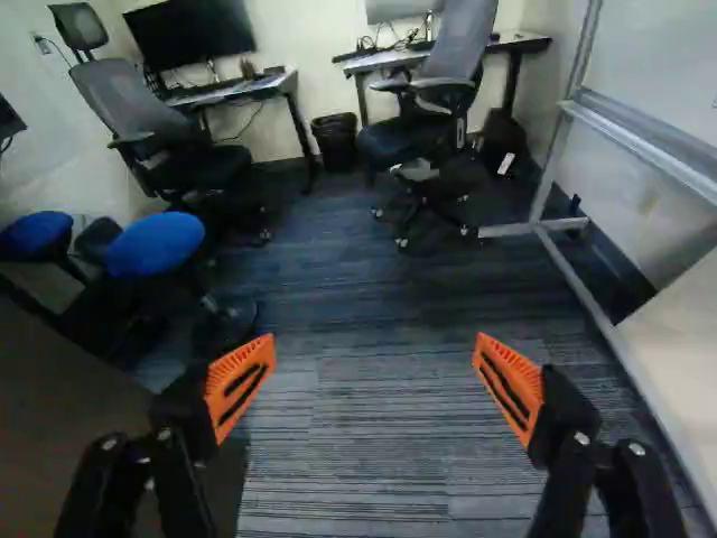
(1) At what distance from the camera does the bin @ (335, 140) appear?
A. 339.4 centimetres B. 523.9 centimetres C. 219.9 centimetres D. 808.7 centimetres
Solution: C. 219.9 centimetres
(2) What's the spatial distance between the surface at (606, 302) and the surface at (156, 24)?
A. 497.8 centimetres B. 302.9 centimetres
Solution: B. 302.9 centimetres
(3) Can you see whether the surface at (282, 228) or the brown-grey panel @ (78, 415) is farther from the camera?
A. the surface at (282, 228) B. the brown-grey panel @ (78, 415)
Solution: A. the surface at (282, 228)
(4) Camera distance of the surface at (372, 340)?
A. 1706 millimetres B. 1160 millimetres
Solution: B. 1160 millimetres
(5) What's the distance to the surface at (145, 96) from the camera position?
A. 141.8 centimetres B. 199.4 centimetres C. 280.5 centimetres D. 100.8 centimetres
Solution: A. 141.8 centimetres
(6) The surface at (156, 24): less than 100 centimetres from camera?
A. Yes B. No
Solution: B. No
